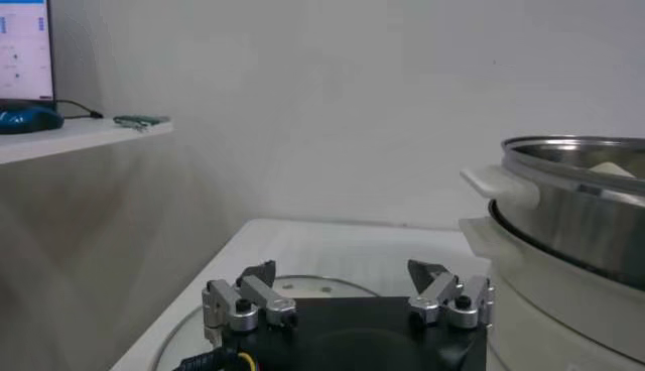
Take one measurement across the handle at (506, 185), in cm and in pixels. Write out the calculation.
Physical size ≈ 7.6 cm
Edge pixels: (460, 173), (538, 194)
Size in pixels = √((538 − 460)² + (194 − 173)²) = 81 px
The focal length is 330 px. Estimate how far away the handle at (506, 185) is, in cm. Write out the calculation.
Depth = focal length × physical size / size in pixels = 330 × 7.6 / 81 = 31.0 cm
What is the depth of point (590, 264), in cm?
23.8
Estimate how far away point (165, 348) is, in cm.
35.7
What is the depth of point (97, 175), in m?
0.762
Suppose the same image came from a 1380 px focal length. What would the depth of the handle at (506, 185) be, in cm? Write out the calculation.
Depth = focal length × physical size / size in pixels = 1380 × 7.6 / 81 = 129.5 cm
